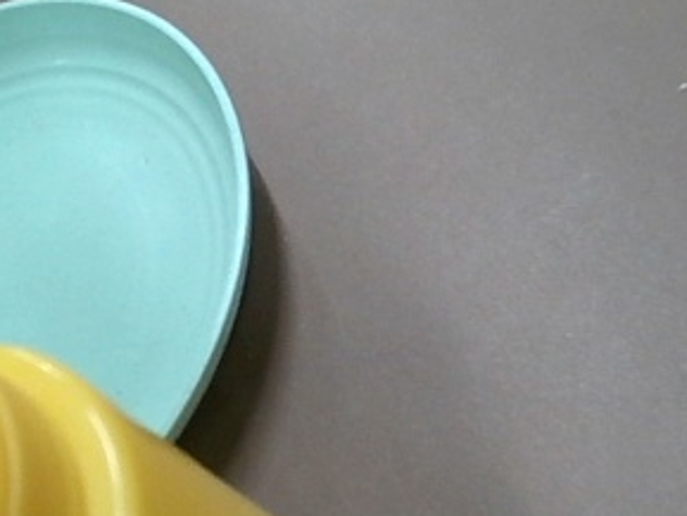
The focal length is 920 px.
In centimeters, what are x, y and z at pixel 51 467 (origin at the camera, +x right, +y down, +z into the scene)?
(-2.6, 1.8, 7.8)

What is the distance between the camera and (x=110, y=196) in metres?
0.277

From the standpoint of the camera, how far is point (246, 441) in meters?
0.231

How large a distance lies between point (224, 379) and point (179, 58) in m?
0.096

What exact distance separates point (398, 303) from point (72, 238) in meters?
0.104

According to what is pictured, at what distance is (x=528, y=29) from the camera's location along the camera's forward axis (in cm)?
26.3

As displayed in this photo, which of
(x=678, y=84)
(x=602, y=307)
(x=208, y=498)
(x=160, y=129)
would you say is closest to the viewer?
(x=208, y=498)

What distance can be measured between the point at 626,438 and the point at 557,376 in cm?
2.1

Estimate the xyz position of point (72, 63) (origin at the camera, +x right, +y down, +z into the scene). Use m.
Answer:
(-0.089, -0.064, 0.299)

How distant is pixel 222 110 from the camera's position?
0.248 meters

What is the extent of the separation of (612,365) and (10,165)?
0.197 metres

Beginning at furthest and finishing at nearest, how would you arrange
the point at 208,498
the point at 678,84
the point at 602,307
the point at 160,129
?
the point at 160,129 > the point at 678,84 > the point at 602,307 > the point at 208,498

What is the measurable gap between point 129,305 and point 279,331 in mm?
45

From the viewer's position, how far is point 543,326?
22.1 centimetres

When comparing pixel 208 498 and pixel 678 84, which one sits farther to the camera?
pixel 678 84

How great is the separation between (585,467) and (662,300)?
0.140 ft

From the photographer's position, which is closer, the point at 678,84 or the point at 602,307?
the point at 602,307

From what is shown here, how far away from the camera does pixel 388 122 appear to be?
0.263 m

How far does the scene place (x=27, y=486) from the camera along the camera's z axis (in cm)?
7.4

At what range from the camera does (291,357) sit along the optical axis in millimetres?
238

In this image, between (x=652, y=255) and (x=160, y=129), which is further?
(x=160, y=129)

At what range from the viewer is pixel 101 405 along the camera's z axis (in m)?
0.089

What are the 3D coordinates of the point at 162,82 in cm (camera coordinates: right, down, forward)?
(-5.5, -5.4, 28.0)
